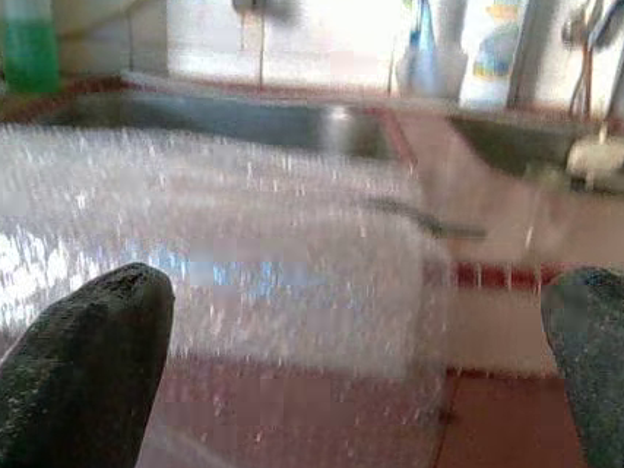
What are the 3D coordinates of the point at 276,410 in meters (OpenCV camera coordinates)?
(-0.022, 0.110, 0.360)

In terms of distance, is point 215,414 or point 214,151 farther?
point 214,151

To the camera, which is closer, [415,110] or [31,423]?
[31,423]

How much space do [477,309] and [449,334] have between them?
0.91 inches

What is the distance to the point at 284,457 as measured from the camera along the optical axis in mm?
383

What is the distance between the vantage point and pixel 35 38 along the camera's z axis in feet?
2.20

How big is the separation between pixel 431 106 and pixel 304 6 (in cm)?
23.3

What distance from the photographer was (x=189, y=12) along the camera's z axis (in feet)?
2.72

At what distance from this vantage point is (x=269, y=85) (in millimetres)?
847

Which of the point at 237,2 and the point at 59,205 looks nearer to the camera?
the point at 59,205

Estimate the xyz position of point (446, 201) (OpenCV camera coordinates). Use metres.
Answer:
(0.107, -0.026, 0.472)

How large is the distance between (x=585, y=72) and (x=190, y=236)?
675 mm

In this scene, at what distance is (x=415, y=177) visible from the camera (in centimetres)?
47.4

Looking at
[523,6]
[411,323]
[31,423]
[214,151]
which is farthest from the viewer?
[523,6]

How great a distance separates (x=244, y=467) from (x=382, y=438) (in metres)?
0.10

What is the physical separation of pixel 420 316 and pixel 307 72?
23.38 inches

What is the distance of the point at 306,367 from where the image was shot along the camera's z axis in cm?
34.9

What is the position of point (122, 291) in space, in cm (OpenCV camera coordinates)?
(-2.8, 0.8, 8.5)

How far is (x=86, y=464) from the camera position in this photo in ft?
0.22

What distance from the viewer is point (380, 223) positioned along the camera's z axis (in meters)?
0.39

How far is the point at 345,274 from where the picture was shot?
34.8 cm

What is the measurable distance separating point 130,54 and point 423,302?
67.0cm

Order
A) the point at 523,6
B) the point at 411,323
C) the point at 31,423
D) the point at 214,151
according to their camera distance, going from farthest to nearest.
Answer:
the point at 523,6 → the point at 214,151 → the point at 411,323 → the point at 31,423
